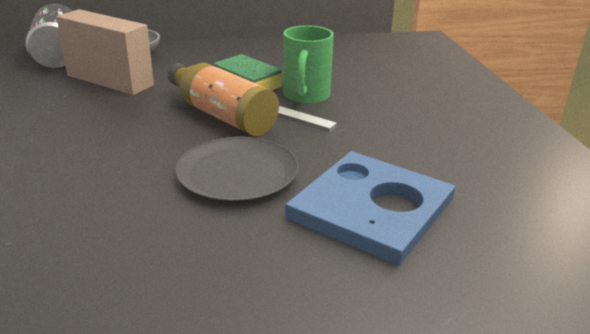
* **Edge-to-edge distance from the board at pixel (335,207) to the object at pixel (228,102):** 12.2 centimeters
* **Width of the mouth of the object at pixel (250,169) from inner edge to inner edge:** 13.2 centimeters
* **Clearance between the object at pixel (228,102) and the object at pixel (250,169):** 1.0 centimeters
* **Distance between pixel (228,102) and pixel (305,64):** 11.8 centimeters
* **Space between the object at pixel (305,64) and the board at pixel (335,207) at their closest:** 14.2 centimeters
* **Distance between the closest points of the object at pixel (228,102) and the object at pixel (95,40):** 4.5 centimeters
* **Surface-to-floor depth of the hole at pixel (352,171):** 1.0 centimeters
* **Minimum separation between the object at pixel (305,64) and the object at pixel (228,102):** 4.7 centimeters
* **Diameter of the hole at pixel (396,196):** 5.4 centimeters
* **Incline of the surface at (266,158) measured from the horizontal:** 0°
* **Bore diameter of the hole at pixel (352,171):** 3.5 centimeters
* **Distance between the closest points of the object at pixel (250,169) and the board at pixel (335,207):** 2.3 centimeters
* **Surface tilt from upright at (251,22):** 0°
